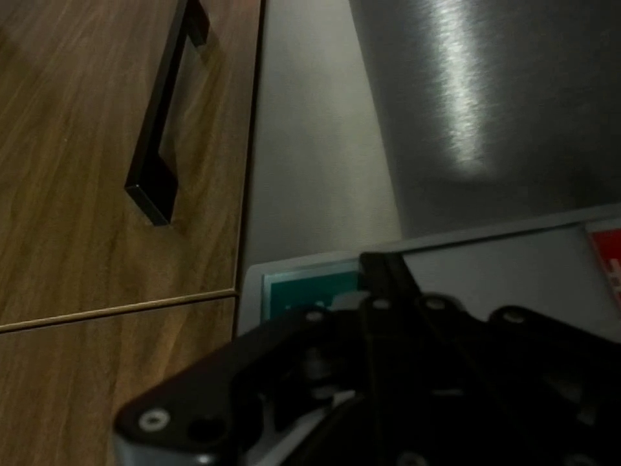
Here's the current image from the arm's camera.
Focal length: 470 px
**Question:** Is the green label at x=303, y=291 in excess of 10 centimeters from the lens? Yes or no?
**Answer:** yes

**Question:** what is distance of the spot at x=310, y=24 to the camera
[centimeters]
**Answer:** 32.6 centimeters

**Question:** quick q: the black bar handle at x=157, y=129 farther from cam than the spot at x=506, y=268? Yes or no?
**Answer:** yes

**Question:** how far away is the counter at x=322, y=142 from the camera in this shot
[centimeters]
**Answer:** 25.1 centimeters

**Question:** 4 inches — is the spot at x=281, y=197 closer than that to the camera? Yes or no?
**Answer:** no

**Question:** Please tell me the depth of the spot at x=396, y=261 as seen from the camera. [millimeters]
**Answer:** 161 millimeters

